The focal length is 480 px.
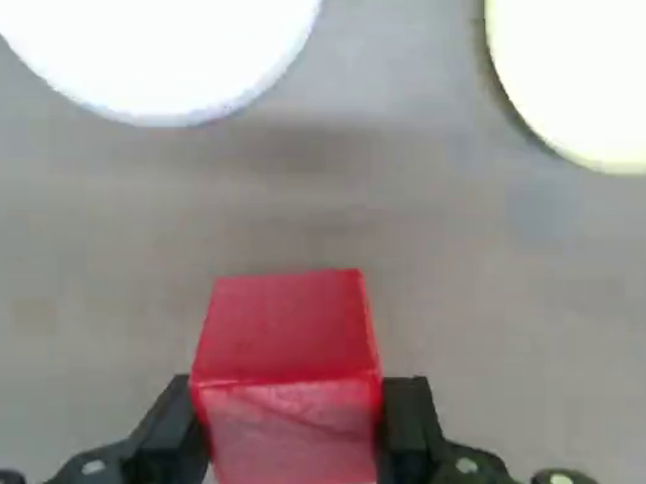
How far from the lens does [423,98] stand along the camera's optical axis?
0.948 feet

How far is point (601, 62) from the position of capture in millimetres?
280

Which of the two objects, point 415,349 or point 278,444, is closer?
point 278,444

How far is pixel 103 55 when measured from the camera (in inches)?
10.64

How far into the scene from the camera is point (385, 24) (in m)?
0.276

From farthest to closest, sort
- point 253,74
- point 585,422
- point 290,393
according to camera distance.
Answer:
point 585,422 → point 253,74 → point 290,393

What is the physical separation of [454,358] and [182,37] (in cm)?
27.4

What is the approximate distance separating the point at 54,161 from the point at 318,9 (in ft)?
0.602

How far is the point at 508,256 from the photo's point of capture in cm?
32.1

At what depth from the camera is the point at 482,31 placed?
278 mm

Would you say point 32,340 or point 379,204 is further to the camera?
point 32,340

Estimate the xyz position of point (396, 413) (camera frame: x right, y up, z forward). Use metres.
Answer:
(0.018, -0.043, 0.119)

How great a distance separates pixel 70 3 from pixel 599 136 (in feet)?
1.029

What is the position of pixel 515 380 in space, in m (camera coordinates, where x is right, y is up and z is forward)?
(0.143, -0.102, 0.352)

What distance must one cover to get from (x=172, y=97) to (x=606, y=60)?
0.254 m

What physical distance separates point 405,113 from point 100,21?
17.9 centimetres

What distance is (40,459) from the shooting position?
1.196 ft

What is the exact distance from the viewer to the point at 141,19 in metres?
0.262

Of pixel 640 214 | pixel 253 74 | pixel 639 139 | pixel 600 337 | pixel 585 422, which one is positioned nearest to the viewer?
pixel 253 74

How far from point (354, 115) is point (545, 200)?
0.137 m

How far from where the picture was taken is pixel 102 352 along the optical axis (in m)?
0.337

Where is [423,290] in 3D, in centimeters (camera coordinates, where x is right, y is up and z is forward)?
(6.9, -3.3, 32.7)

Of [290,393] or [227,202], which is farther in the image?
[227,202]
